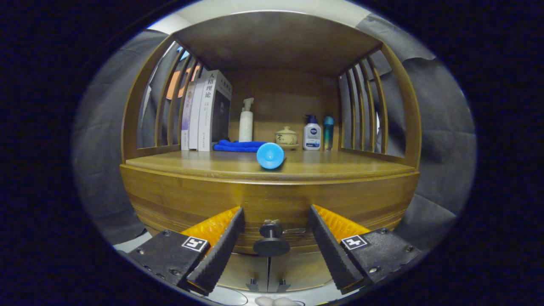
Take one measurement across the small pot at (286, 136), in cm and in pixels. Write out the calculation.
Actual size ≈ 6.7 cm
Edges: (275, 135), (297, 135)
Size in the image = 297 - 275 = 22 px
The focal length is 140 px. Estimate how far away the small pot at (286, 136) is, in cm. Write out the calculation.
Distance from the camera = focal length × actual size / size in the image = 140 × 6.7 / 22 = 42.6 cm
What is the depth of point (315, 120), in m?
0.454
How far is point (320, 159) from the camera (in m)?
0.253
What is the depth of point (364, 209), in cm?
14.4
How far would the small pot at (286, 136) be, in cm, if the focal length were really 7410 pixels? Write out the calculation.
Distance from the camera = focal length × actual size / size in the image = 7410 × 6.7 / 22 = 2256.7 cm
